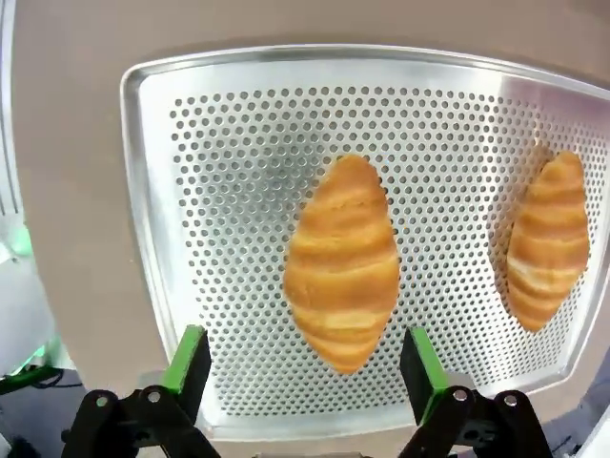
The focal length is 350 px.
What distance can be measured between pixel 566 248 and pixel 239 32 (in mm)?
255

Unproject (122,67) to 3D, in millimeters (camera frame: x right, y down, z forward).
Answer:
(-117, -108, 179)

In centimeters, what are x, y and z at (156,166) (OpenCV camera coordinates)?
(-9.4, -4.4, 20.0)

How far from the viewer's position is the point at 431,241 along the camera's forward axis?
230 mm

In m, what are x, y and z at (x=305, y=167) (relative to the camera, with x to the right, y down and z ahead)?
(0.000, -0.042, 0.207)

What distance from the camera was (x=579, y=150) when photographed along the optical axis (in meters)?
0.21

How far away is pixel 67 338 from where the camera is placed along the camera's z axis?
243mm

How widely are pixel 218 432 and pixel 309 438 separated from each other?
0.08 meters

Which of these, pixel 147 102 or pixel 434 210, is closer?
pixel 147 102

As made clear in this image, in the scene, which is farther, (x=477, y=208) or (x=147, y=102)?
(x=477, y=208)

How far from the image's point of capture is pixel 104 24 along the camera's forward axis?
0.17 m

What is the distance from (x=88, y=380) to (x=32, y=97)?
25.0 centimetres

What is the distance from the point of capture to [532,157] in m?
0.21

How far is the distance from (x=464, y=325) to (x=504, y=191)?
0.11 m

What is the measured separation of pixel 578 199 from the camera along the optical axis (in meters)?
0.19

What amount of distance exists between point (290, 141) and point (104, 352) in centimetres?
23.1

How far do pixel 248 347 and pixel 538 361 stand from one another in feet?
0.95

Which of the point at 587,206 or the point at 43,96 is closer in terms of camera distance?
the point at 43,96

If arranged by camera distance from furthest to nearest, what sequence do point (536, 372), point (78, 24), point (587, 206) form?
point (536, 372)
point (587, 206)
point (78, 24)

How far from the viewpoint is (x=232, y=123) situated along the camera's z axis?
0.641ft

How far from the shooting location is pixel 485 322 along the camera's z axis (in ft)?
0.84

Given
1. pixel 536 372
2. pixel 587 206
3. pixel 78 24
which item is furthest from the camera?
pixel 536 372

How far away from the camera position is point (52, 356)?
0.40m
